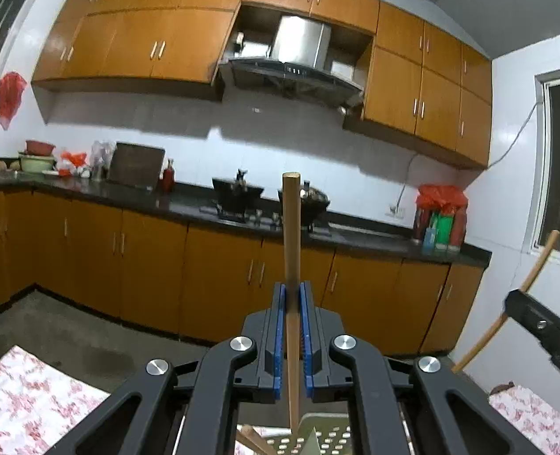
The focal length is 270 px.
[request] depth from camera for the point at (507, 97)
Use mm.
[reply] 1347
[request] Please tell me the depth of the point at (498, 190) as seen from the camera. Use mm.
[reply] 1475
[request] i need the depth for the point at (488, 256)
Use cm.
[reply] 150.1
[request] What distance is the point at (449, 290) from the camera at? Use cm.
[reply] 149.4
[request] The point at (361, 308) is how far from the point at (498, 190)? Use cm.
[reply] 132.2
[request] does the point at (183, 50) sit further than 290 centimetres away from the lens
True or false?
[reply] false
